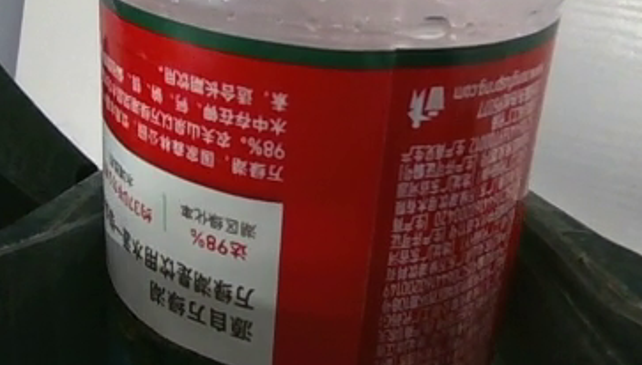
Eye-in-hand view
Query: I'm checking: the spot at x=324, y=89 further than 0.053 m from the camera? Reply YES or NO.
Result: YES
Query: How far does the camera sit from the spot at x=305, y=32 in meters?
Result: The depth is 0.077 m.
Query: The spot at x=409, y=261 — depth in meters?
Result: About 0.089 m.
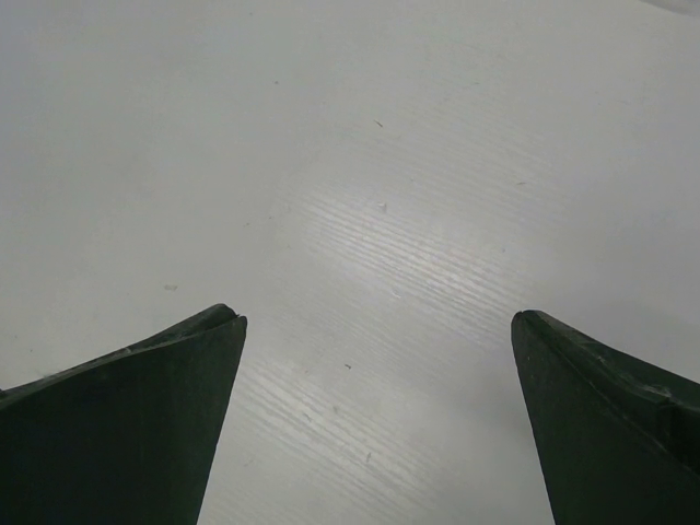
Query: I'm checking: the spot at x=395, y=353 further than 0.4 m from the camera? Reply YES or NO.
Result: NO
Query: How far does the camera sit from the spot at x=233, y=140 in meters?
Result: The depth is 0.363 m.
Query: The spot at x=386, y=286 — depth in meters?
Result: About 0.310 m.
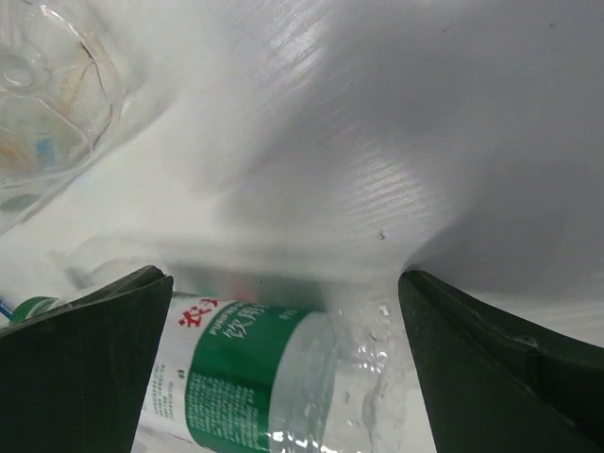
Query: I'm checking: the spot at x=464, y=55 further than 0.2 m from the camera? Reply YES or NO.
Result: NO
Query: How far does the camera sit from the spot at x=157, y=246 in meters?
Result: The depth is 0.205 m.
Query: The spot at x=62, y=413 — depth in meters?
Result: About 0.080 m.
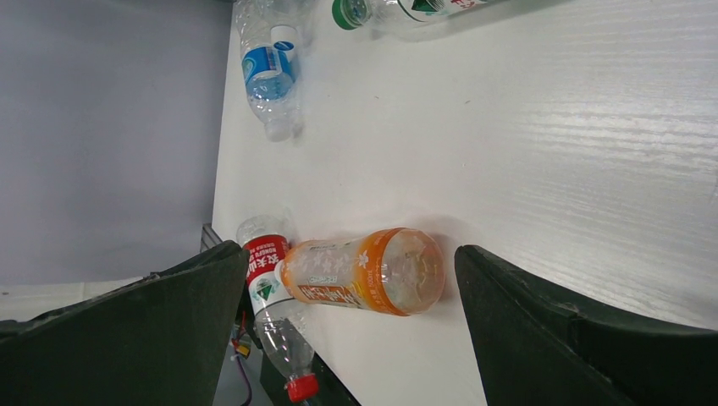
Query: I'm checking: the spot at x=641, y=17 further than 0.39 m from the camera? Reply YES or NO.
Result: NO
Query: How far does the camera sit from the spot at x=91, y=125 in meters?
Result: The depth is 0.666 m.
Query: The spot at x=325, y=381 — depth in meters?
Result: About 0.423 m.
